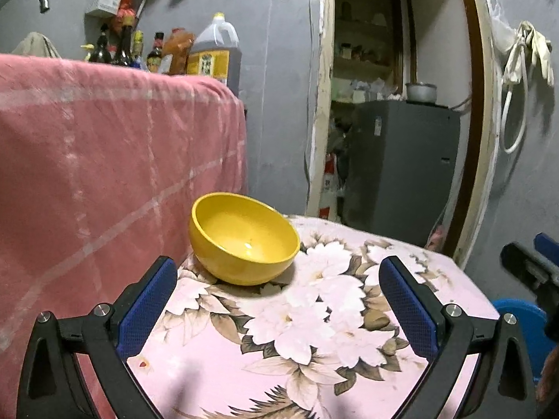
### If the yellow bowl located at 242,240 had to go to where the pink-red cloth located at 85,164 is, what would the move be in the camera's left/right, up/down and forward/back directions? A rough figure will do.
Left by 3 inches, up by 4 inches and back by 9 inches.

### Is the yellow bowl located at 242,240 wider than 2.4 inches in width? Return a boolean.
True

